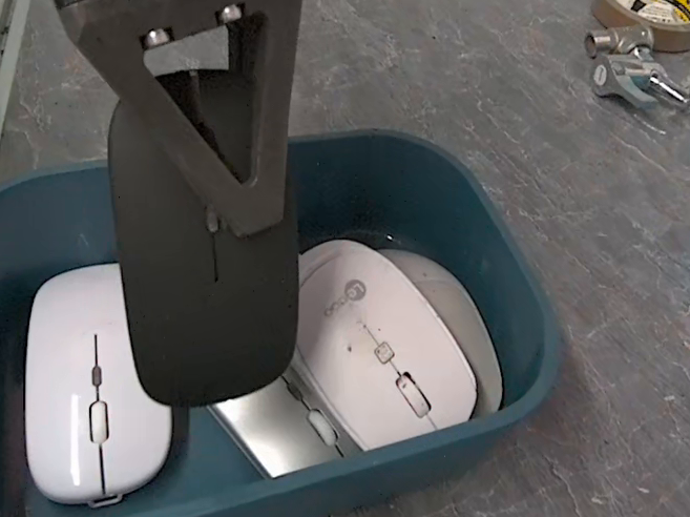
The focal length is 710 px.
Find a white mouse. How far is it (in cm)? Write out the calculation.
Pixel: (101, 429)
Edge pixels: (93, 266), (100, 503)
Apparent size = √((100 - 93)² + (503 - 266)²) = 237 px
Physical size ≈ 10.2 cm
Depth = focal length · physical size / apparent size = 710 · 10.2 / 237 = 30.6 cm
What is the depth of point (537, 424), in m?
0.339
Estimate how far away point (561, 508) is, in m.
0.311
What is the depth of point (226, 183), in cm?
21.2
